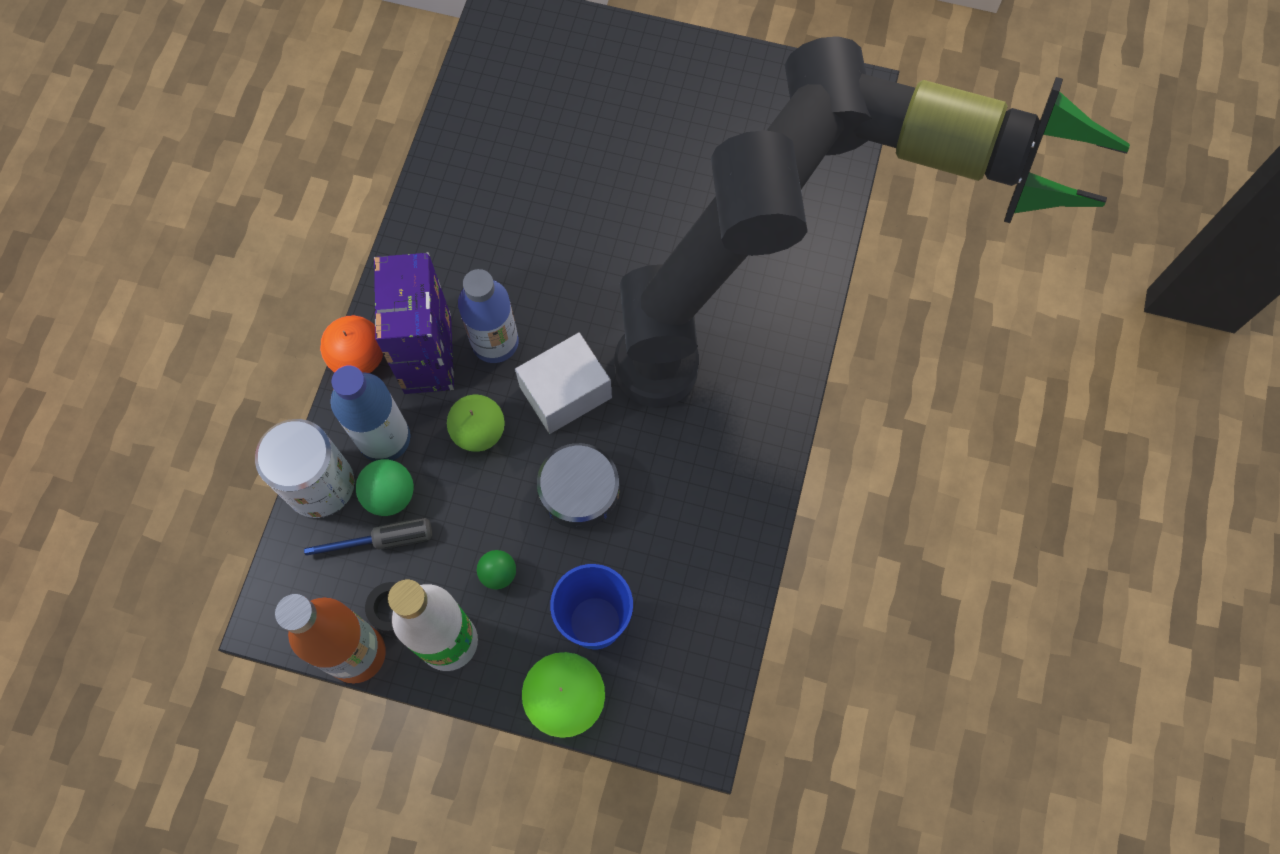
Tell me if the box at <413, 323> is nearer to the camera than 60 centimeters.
no
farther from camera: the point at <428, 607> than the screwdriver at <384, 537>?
no
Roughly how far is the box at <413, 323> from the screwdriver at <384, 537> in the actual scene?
23 centimeters
